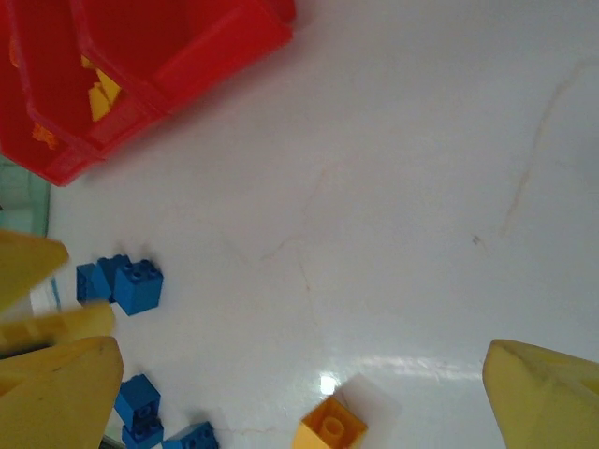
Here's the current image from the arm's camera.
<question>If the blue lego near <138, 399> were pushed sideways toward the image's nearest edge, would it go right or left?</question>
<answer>left</answer>
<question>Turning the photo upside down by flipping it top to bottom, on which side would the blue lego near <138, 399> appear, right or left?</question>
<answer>left</answer>
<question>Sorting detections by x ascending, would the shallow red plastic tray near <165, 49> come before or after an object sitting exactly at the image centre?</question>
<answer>before</answer>
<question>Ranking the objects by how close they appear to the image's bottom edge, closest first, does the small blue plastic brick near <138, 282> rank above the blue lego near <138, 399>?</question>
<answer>no</answer>
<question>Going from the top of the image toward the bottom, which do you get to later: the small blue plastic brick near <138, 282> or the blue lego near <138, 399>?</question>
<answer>the blue lego</answer>
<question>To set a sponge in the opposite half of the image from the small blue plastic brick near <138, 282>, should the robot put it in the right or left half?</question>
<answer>right</answer>
